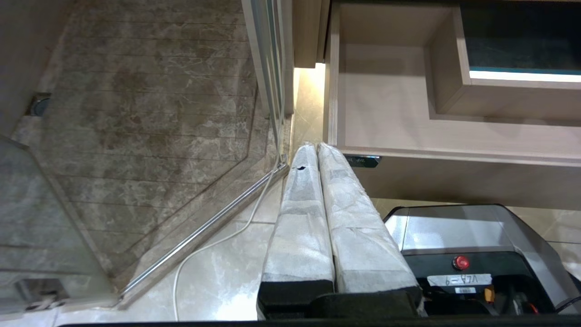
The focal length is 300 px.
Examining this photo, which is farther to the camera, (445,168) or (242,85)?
(242,85)

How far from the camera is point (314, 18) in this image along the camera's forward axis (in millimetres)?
602

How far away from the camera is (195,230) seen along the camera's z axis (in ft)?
2.456

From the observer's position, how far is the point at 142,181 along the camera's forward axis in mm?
792

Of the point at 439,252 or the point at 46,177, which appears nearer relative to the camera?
the point at 439,252

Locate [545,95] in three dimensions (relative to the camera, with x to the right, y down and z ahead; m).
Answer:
(0.495, -0.139, 0.567)

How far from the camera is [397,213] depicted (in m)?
0.581

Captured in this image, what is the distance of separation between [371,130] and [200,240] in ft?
1.626

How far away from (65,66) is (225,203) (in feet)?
2.289

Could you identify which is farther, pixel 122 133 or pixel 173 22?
pixel 173 22

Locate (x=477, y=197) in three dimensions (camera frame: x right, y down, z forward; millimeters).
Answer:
(375, 61, 583)

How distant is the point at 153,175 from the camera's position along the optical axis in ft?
2.622

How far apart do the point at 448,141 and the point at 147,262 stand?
29.79 inches

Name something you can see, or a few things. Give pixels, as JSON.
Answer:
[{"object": "white cable", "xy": [209, 245]}]

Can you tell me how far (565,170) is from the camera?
43.7 cm

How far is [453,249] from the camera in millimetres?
552

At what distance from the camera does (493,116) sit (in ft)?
2.111

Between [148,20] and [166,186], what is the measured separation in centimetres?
60.6
